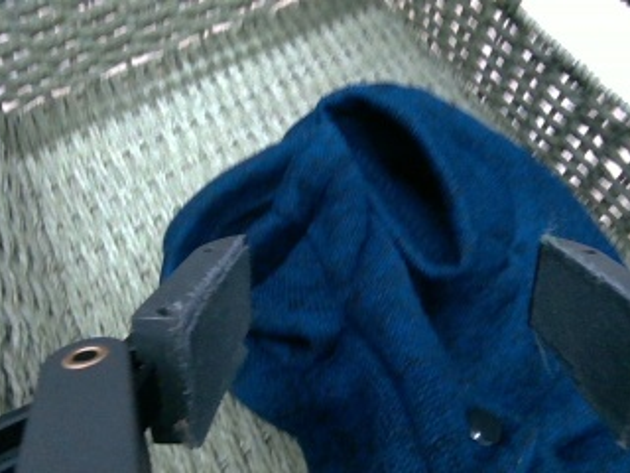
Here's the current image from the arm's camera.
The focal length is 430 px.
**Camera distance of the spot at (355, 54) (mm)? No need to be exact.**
273 mm

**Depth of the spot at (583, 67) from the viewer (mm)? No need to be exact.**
172 mm

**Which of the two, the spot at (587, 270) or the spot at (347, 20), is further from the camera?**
the spot at (347, 20)

